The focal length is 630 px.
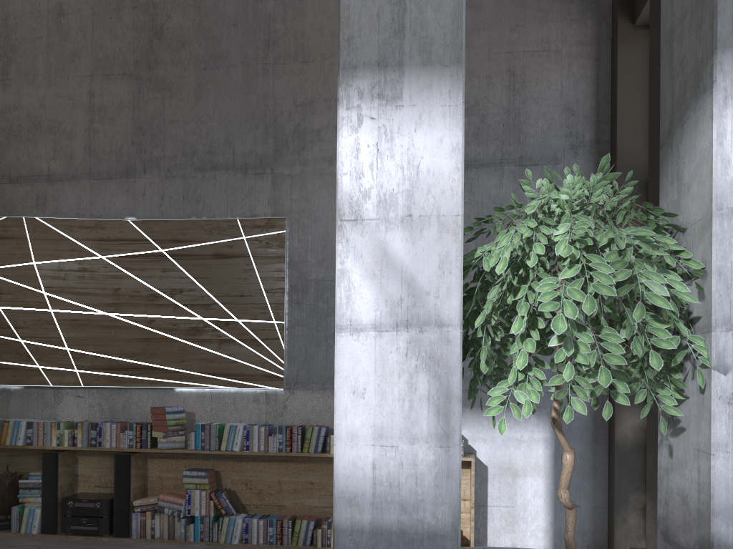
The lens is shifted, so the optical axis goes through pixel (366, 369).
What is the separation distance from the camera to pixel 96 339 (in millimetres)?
5649

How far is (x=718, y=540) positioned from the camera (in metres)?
1.86

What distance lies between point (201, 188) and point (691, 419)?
4773 millimetres

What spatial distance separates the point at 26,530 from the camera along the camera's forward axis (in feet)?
18.2

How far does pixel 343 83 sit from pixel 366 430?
1125mm

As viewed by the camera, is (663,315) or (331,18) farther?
(331,18)

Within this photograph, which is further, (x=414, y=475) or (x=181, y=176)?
(x=181, y=176)

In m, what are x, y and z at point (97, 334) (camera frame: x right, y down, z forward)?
(-2.42, -0.31, 5.65)

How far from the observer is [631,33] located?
5.01 metres

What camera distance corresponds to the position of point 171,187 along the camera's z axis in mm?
5689

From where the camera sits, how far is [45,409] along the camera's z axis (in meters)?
5.83

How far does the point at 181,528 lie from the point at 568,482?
4.03 metres

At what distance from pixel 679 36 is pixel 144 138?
4819 mm

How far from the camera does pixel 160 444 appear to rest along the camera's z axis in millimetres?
5339

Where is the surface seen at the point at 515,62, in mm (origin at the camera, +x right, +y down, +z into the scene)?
(1260, -2590, 5299)

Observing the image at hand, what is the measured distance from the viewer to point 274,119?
18.3 ft

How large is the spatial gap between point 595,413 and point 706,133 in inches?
139

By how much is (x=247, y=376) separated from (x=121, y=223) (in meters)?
1.81

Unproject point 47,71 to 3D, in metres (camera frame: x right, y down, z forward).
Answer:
(-2.98, -2.78, 5.86)

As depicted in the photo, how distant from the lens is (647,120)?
499 cm

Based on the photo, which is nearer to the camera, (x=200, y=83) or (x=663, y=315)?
(x=663, y=315)

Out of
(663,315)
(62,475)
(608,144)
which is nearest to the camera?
(663,315)

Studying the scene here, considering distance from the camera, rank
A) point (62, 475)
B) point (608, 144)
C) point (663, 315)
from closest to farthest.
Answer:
point (663, 315)
point (608, 144)
point (62, 475)
